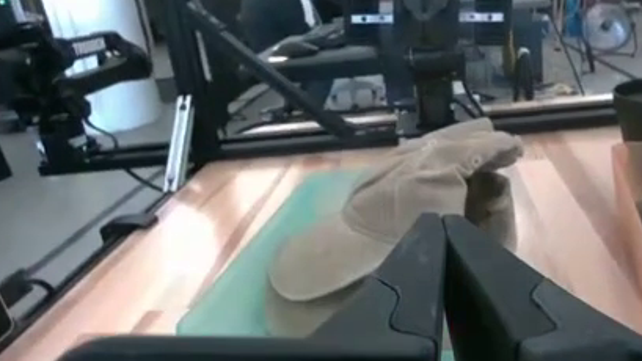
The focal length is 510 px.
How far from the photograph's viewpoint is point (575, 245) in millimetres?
433

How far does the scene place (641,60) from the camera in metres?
3.893

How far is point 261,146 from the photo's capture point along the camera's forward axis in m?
0.811

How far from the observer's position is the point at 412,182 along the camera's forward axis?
306mm

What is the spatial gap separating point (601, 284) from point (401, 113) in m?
0.471

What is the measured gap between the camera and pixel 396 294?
0.069 m

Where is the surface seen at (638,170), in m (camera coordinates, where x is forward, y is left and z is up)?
(0.459, -0.309, 0.009)

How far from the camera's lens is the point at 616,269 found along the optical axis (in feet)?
1.277

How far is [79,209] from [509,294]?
305.7 centimetres

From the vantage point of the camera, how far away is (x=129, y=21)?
3.678 meters

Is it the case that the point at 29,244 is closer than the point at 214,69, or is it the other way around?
the point at 214,69

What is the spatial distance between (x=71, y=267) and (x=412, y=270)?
1.854ft

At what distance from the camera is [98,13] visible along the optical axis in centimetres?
356.7

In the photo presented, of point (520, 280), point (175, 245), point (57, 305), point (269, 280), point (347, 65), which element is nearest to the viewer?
point (520, 280)

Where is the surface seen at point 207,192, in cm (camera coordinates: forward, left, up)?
(70.7, 14.6, -1.4)

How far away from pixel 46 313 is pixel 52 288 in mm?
36

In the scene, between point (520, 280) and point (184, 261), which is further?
point (184, 261)

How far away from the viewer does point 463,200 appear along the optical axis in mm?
293

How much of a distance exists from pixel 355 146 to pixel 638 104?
1.326 feet

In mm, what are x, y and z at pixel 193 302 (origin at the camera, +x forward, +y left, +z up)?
(465, 106, -103)

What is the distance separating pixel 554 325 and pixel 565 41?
458.0 centimetres

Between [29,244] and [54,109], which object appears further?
[29,244]

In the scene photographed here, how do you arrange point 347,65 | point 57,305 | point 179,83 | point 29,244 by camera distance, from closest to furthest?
point 57,305, point 179,83, point 347,65, point 29,244
